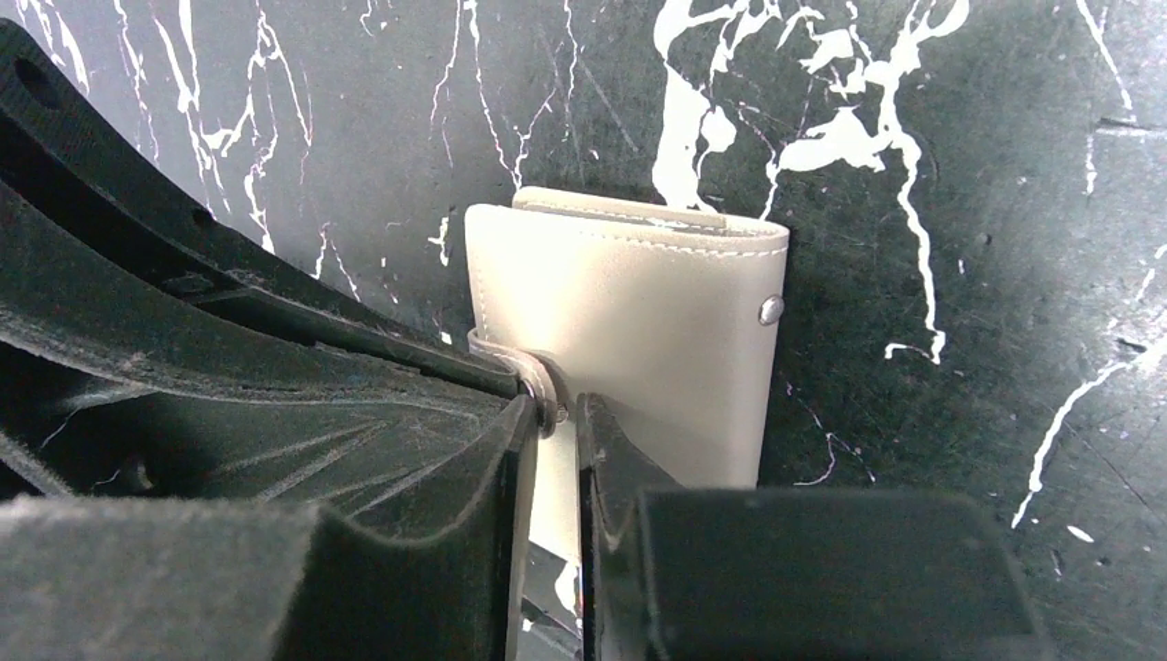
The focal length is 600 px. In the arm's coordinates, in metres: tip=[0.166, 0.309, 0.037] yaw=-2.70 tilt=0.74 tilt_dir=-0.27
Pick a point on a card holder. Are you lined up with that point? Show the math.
Card holder: at (625, 289)
Going straight down, the gripper lands at: (602, 371)
Error right in the picture ≈ 0.017 m
Error up in the picture ≈ 0.033 m
Picture right, in the arm's axes = (cos(yaw), sin(yaw)) = (cos(-2.70), sin(-2.70)) = (-0.904, -0.427)
Picture up, in the arm's axes = (-sin(yaw), cos(yaw)) = (0.427, -0.904)
Move = error right · picture right + error up · picture up = 0.017 · (-0.904, -0.427) + 0.033 · (0.427, -0.904) = (-0.001, -0.037) m
Goal = tip + move = (0.166, 0.309) + (-0.001, -0.037) = (0.165, 0.272) m
Length of the move = √((-0.001)² + (-0.037)²) = 0.037 m
Lined up (within 0.02 m)? 0.037 ≥ 0.02, so no
